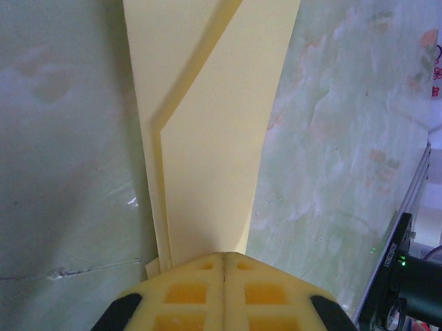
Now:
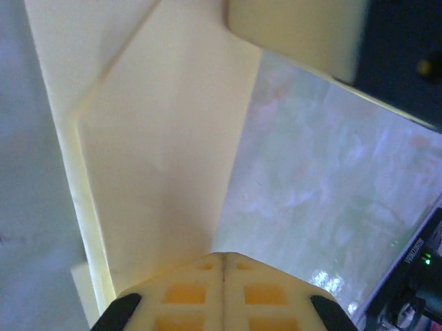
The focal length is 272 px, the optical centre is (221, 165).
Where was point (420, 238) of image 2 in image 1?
[393, 242]
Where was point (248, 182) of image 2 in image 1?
[259, 200]
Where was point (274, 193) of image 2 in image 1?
[279, 209]
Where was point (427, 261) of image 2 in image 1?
[403, 263]
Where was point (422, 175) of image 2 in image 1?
[388, 184]
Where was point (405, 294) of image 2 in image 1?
[389, 298]
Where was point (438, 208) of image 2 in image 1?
[403, 213]
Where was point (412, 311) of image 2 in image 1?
[397, 314]
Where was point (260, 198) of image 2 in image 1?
[269, 215]
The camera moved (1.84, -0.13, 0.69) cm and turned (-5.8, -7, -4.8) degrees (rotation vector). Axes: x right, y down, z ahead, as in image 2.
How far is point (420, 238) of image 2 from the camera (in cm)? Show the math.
In image 1: (393, 242)
Lens distortion: small
Without the rotation = (393, 242) rotated by (5.8, 7, 4.8) degrees = (431, 235)
Shift in x = 431 - 420 = 11 px
Pixels from centre = 431 - 221 = 210 px
Depth = (focal length · move right - pixels from centre · move ahead) / shift = (272 · 1.84 - 210 · 0.69) / 11 = (500.48 - 144.9) / 11 = 355.58 / 11 = 32.3 cm
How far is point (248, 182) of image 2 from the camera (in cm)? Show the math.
In image 1: (259, 200)
Lens distortion: small
Without the rotation = (259, 200) rotated by (5.8, 7, 4.8) degrees = (291, 177)
Shift in x = 291 - 248 = 43 px
Pixels from centre = 291 - 221 = 70 px
Depth = (focal length · move right - pixels from centre · move ahead) / shift = (272 · 1.84 - 70 · 0.69) / 43 = (500.48 - 48.3) / 43 = 452.18 / 43 = 10.5 cm
